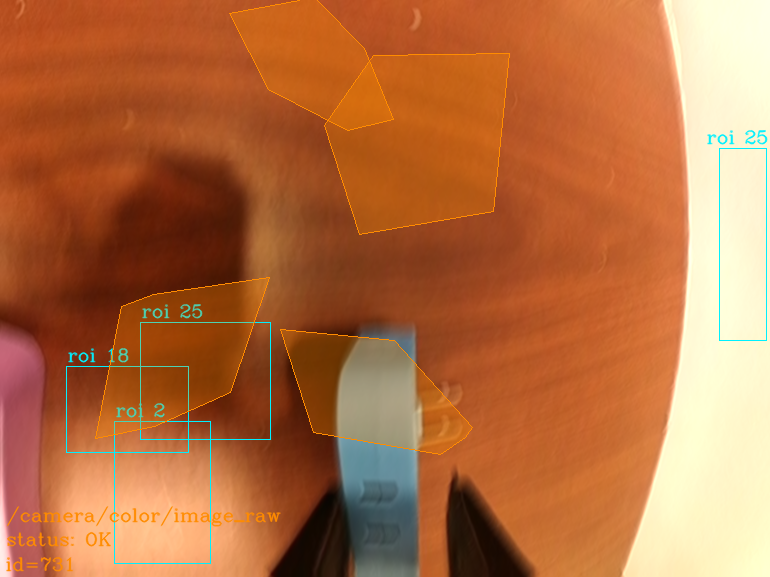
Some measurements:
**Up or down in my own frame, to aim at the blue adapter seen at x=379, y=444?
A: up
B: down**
A

